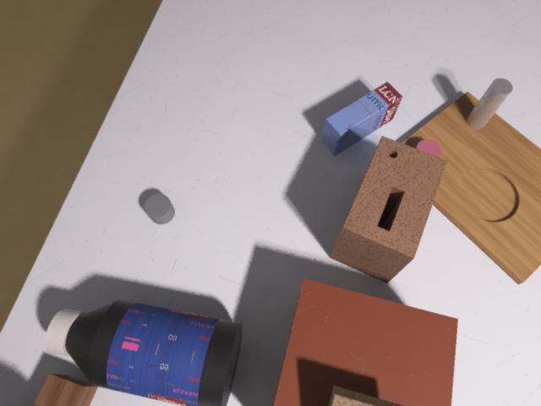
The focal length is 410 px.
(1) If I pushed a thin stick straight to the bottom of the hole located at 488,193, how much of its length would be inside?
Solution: 0.4 cm.
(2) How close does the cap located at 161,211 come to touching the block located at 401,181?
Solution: 13.5 cm.
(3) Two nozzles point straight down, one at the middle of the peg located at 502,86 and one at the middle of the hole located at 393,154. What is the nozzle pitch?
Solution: 12.3 cm.
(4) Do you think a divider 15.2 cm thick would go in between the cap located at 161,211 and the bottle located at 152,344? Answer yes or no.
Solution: No.
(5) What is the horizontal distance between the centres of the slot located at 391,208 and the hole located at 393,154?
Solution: 4.3 cm.
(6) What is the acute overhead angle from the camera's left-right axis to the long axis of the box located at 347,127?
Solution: 35 deg.
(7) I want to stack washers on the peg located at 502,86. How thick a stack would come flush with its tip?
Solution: 4.9 cm.
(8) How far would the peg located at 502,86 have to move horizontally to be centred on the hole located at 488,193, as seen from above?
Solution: 7.4 cm.
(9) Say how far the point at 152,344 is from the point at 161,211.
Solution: 11.6 cm.
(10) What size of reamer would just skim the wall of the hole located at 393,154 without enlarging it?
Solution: 0.7 cm.
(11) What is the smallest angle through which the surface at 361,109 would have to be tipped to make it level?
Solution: 0 deg.
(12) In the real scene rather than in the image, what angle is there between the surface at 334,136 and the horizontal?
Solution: 90 deg.
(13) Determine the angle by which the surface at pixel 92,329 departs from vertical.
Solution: 58 deg.
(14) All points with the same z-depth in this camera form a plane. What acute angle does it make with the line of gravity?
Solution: 66 deg.
